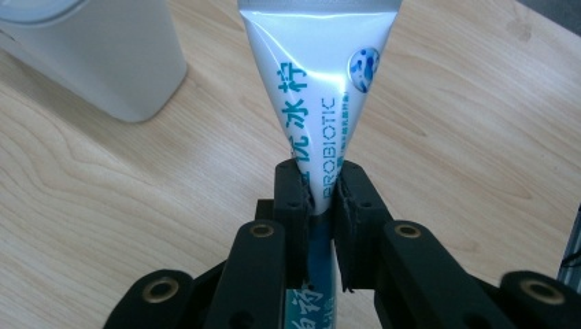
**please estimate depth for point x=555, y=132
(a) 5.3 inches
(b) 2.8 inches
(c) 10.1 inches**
c

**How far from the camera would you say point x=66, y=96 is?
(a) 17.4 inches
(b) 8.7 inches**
b

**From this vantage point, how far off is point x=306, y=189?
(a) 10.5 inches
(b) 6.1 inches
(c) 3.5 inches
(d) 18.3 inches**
c

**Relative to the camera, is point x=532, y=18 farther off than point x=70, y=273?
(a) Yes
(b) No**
a

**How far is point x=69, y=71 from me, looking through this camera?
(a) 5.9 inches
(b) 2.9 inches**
a

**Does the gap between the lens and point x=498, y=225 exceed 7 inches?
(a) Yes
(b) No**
a

